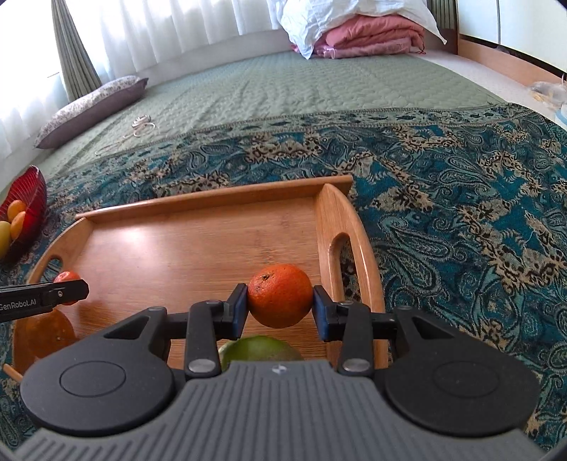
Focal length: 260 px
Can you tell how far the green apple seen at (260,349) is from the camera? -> Estimated at 0.113 m.
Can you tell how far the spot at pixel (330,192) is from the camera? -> Estimated at 0.244 m.
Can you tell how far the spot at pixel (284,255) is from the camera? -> Estimated at 0.223 m.
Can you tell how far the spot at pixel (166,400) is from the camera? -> Estimated at 0.043 m.
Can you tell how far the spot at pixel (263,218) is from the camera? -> Estimated at 0.261 m.
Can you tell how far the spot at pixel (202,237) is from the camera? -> Estimated at 0.255 m.
